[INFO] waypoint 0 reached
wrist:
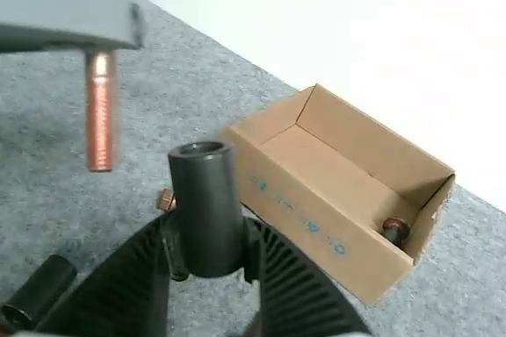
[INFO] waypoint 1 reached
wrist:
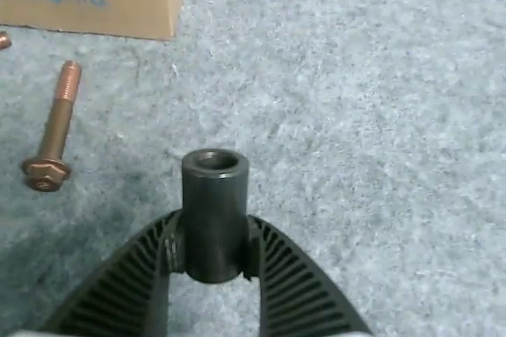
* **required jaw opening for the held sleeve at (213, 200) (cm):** 1.8
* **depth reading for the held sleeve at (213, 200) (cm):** 10.8
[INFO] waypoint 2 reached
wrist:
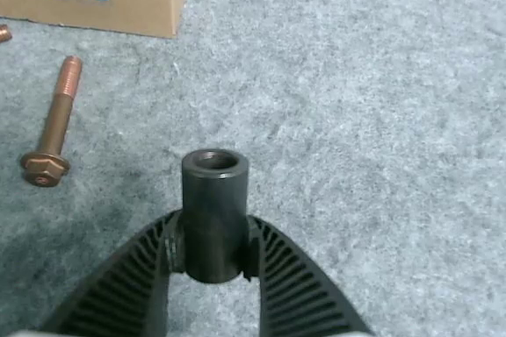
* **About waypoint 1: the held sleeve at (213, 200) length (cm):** 4.0
